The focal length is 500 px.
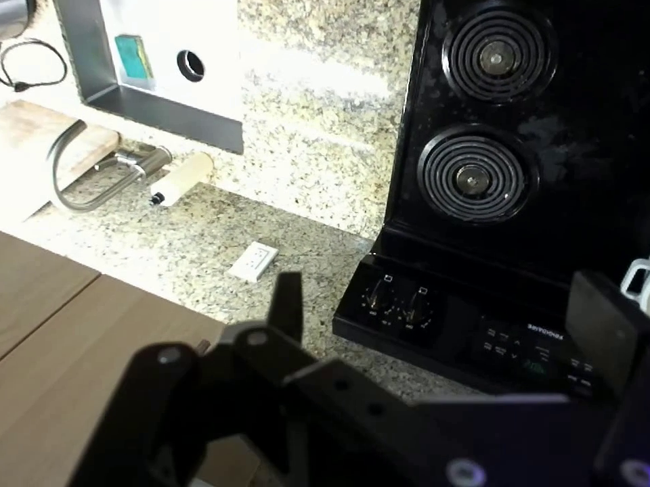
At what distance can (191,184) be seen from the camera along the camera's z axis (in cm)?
122.9

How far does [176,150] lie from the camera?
132.4 cm

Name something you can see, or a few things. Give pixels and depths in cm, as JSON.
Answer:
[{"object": "stove", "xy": [573, 148], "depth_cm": 86.0}]

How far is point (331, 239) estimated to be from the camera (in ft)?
3.94

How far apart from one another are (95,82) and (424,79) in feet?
2.81

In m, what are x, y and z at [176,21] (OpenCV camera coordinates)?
(-0.326, -0.491, 1.112)

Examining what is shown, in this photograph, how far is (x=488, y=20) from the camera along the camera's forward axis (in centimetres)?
79.2

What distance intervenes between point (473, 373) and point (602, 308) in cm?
80.7

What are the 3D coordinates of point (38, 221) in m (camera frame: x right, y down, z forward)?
(-0.636, -0.049, 1.136)

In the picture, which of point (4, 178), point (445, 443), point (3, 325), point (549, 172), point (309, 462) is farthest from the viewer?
point (4, 178)

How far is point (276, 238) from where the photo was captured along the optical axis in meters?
1.17

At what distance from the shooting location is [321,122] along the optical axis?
1.10m

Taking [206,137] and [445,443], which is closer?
[445,443]

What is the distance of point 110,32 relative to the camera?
1216 millimetres

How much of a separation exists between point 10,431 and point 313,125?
810 mm

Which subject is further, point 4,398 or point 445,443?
point 4,398

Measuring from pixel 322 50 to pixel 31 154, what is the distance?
72.6cm

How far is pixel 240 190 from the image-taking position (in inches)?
52.61
